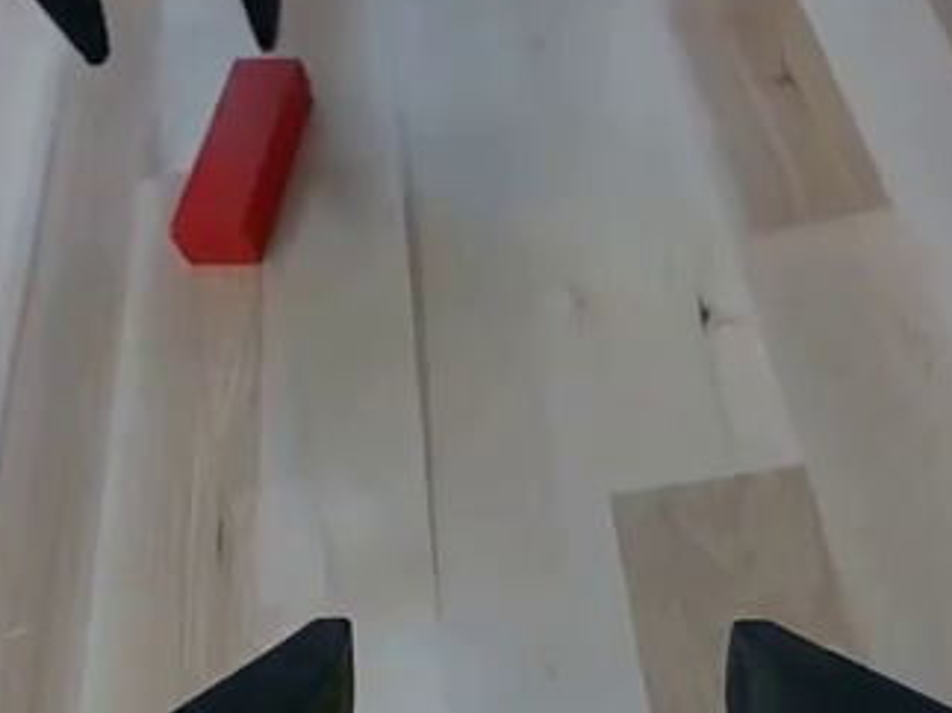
Question: I want a half-size crop that includes the red block @ (252, 142). Which half do I discard, left or right?
Answer: right

Question: Should the camera swing left or right to bring the red block @ (252, 142) toward the centre of the view?
Answer: left

